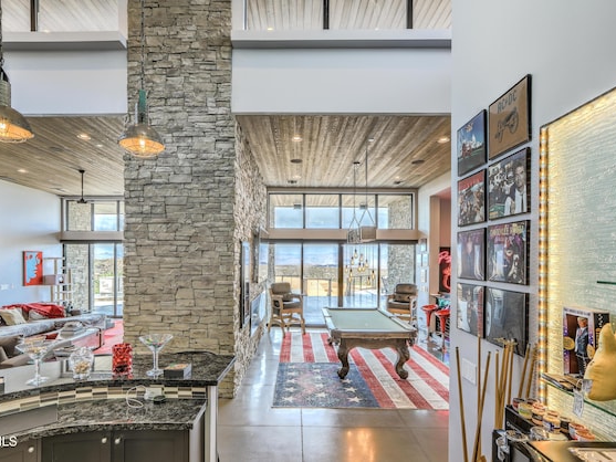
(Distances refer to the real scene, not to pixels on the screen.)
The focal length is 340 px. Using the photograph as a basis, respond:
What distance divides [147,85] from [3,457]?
4057 mm

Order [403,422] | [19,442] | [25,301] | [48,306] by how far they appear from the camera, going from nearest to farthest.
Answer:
[19,442] → [403,422] → [48,306] → [25,301]

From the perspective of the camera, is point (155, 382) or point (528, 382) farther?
point (155, 382)

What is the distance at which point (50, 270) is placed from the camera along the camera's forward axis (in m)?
9.93

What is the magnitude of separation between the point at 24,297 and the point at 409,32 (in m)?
11.3

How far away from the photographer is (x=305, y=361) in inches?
236

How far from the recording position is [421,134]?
516cm

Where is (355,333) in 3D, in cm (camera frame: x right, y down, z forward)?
(67, 147, 486)

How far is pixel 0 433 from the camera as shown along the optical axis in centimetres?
182

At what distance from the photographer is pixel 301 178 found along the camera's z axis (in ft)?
27.8

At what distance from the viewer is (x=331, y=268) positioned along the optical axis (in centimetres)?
954

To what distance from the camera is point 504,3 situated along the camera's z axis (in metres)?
2.08

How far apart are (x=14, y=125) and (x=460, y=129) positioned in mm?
3163

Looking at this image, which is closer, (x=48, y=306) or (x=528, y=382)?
(x=528, y=382)

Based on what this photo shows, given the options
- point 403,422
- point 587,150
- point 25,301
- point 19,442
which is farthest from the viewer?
point 25,301

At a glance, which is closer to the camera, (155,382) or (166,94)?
(155,382)

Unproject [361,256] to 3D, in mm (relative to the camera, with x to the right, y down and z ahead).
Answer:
(1282, 636, 8288)

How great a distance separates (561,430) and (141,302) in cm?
430

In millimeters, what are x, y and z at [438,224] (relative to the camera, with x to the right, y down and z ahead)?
(3264, -152, 8615)

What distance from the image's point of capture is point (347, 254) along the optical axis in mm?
9501

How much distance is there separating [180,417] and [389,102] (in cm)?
410

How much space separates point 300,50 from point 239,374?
446 cm

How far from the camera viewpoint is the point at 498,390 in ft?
6.34
